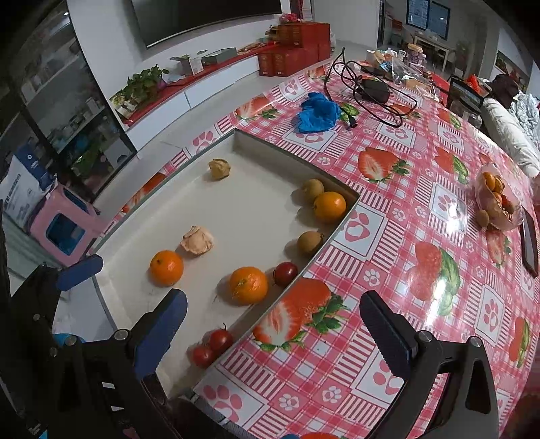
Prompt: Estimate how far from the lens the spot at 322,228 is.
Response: About 22.4 cm.

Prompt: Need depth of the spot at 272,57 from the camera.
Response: About 153.1 cm.

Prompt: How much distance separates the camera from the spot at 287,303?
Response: About 19.2 cm.

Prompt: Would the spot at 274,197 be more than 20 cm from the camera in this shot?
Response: Yes.

